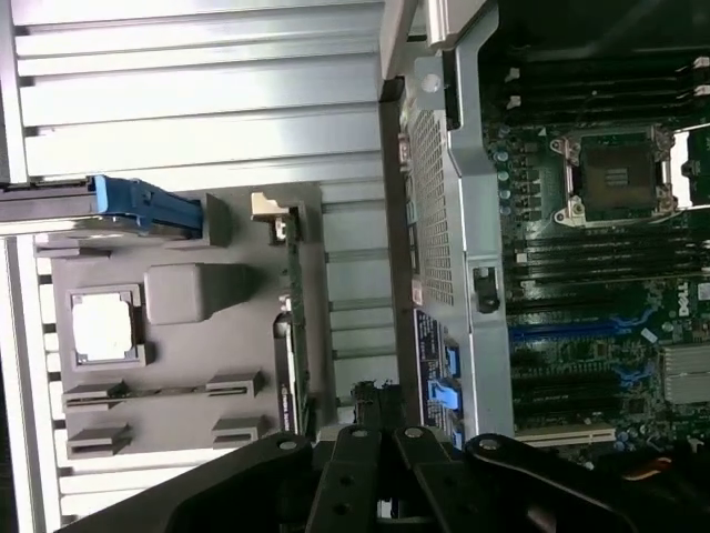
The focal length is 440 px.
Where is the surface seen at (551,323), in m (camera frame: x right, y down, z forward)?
(0.154, 0.040, 0.337)

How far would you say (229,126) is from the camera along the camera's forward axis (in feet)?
1.148

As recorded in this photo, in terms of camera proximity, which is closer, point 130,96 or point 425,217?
point 425,217

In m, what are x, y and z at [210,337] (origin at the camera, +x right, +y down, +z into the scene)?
(-0.114, 0.052, 0.347)

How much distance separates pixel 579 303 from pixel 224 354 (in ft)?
0.921

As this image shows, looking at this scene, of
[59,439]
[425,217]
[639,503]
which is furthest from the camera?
[59,439]

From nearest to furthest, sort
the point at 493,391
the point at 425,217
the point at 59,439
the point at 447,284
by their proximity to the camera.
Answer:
the point at 493,391 → the point at 447,284 → the point at 425,217 → the point at 59,439

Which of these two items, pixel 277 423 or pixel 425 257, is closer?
pixel 425 257

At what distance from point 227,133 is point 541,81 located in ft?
0.815

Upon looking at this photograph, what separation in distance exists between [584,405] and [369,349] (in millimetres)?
173

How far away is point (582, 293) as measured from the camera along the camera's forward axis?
337 millimetres

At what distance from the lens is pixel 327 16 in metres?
0.347

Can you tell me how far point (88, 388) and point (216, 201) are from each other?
0.174 m

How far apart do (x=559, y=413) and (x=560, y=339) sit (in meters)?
0.059

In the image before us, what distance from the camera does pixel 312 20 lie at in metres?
0.347

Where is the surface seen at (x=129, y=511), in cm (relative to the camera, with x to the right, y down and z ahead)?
(-3.9, 4.1, 7.5)

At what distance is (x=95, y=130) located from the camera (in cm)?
35.0

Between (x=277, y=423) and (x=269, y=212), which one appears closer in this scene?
(x=269, y=212)

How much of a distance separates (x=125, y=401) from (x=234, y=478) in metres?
0.281

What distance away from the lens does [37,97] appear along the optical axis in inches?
13.76

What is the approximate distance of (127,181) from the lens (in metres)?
0.199

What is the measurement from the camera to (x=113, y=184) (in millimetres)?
190

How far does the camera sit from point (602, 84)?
333 millimetres
